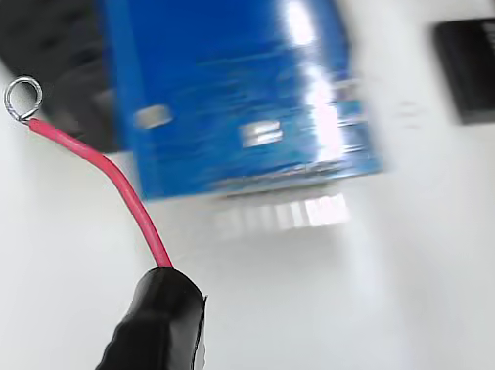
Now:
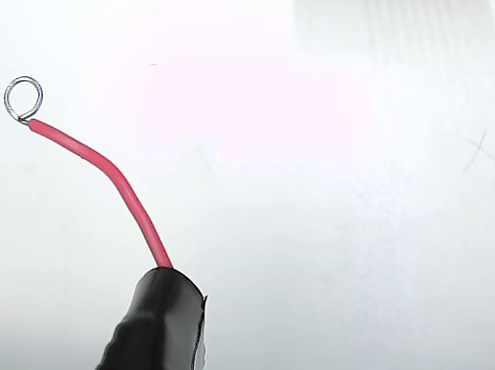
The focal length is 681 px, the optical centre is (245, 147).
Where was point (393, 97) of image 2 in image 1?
out of view
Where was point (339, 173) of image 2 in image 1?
out of view
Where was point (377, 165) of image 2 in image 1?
out of view
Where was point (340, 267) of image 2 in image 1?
out of view
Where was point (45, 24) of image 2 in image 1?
out of view
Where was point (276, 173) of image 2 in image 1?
out of view
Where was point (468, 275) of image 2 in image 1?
out of view
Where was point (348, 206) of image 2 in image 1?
out of view
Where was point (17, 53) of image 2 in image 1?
out of view
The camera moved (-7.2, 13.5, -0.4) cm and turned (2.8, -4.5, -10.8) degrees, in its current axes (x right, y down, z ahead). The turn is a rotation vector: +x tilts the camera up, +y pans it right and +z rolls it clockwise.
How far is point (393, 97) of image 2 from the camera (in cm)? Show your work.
Same point in image 1: out of view, so can't triangulate
Depth by eye ≈ 26.5 cm
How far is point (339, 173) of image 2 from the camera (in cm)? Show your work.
Same point in image 1: out of view, so can't triangulate
Depth by eye ≈ 25.2 cm
